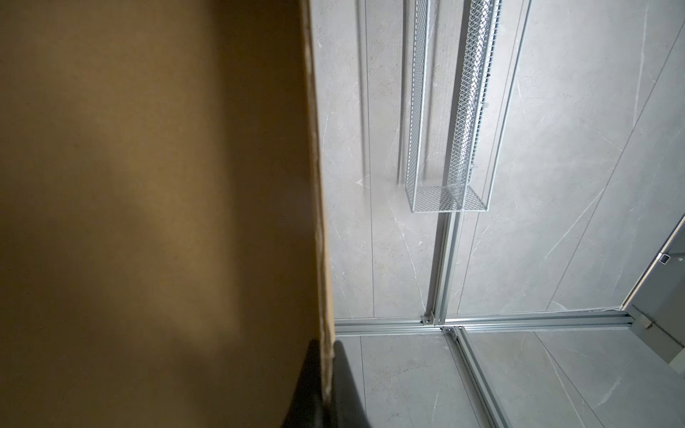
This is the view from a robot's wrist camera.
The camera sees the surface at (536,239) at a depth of 0.596 meters.
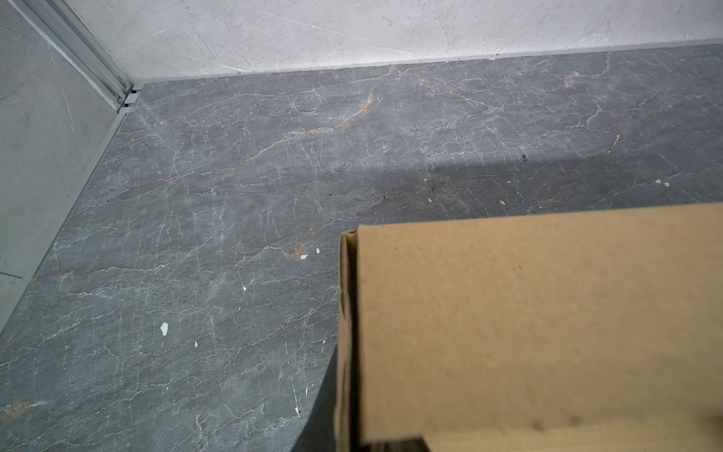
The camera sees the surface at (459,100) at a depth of 0.327 meters.
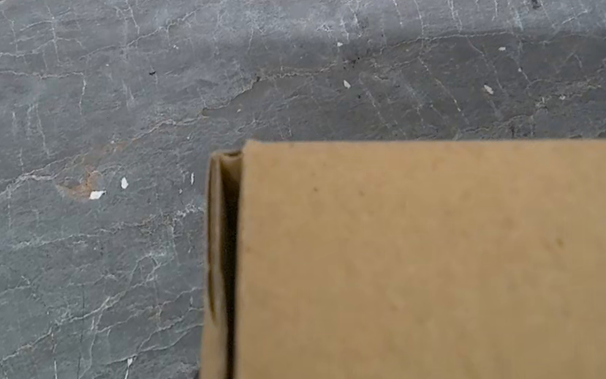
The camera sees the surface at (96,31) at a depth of 0.262 meters.
